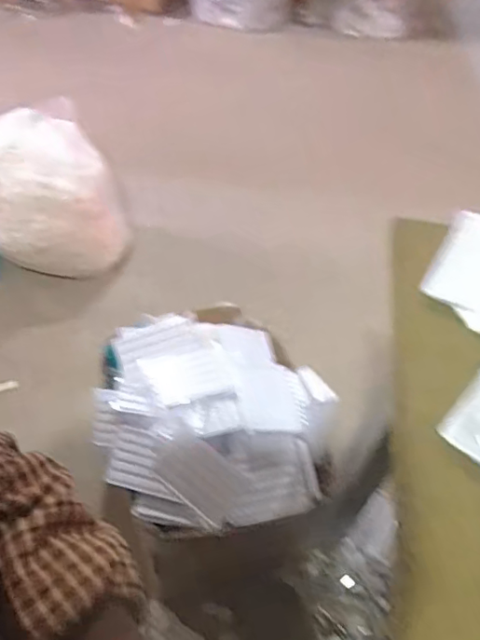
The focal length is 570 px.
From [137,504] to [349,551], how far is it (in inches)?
13.83

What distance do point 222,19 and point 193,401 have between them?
2.254m

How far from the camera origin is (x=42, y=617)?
0.283 metres

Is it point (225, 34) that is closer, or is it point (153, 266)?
point (153, 266)

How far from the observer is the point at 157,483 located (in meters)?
0.796

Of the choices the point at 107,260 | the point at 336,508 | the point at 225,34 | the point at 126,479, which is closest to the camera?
the point at 126,479

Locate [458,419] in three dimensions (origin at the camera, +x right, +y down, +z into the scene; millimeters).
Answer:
(150, 71, 410)

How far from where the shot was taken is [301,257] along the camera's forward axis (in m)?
2.065

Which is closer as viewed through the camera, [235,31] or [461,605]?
[461,605]

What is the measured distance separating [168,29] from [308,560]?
7.877ft

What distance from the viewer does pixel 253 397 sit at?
87.4 cm

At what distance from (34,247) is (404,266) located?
1037mm

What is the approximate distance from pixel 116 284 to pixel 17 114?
1.525ft

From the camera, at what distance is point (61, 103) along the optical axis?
5.038ft

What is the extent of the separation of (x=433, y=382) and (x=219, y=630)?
0.758 meters

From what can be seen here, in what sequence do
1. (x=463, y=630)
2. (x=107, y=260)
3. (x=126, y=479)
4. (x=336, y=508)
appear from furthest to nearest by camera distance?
1. (x=107, y=260)
2. (x=336, y=508)
3. (x=126, y=479)
4. (x=463, y=630)

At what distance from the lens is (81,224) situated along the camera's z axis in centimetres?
134.0

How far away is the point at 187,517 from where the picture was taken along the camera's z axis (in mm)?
787

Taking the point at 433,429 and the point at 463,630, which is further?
the point at 433,429

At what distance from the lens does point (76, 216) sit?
1336mm

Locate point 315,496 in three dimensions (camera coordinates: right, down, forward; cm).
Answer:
(10.6, 25.7, 81.8)

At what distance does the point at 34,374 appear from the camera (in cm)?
131.5

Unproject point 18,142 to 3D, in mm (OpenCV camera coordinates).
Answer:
(-527, -414, 1319)
